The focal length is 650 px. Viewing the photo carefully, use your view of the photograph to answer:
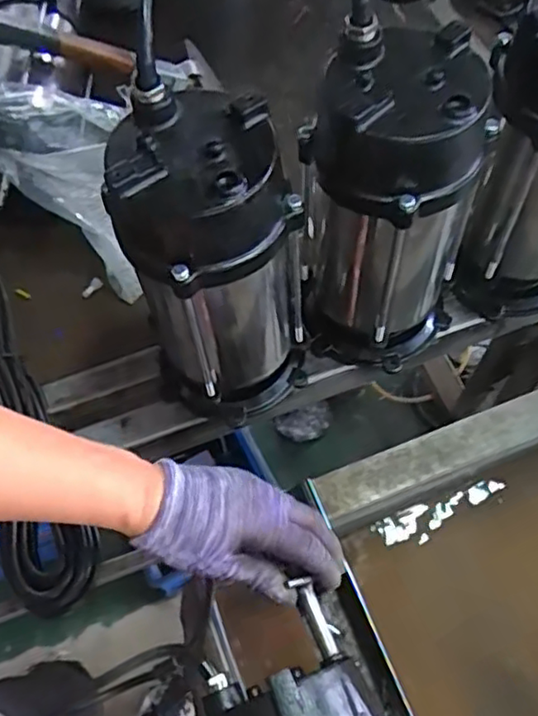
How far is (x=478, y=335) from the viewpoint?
2.281 feet

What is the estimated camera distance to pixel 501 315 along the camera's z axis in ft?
2.177

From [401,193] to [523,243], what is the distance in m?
0.225

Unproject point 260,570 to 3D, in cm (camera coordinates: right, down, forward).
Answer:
(-0.6, 15.5, 47.3)

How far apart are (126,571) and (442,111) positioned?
3.326 ft

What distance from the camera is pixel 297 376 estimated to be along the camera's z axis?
64.2 cm

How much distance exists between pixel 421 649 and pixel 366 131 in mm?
586

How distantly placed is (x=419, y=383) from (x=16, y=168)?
1069 mm

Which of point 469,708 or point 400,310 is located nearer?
point 400,310

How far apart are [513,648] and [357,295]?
443 mm

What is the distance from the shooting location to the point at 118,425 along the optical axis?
2.091 feet

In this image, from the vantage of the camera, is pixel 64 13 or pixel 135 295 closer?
pixel 135 295

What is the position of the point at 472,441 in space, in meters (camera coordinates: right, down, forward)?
(0.191, 0.079, 0.613)

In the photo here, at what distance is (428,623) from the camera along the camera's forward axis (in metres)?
0.744

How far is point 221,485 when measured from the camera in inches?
18.66

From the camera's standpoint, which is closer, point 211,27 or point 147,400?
point 147,400

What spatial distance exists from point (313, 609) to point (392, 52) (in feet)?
1.320

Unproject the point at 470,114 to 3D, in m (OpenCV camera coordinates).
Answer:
(0.128, -0.154, 0.420)

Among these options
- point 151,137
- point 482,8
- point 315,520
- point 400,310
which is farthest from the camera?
point 482,8

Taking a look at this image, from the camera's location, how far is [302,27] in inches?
36.12

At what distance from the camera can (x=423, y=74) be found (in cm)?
43.7

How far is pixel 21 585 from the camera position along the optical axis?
53.3cm

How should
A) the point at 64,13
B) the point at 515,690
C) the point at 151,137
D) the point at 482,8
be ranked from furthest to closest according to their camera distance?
the point at 482,8
the point at 64,13
the point at 515,690
the point at 151,137
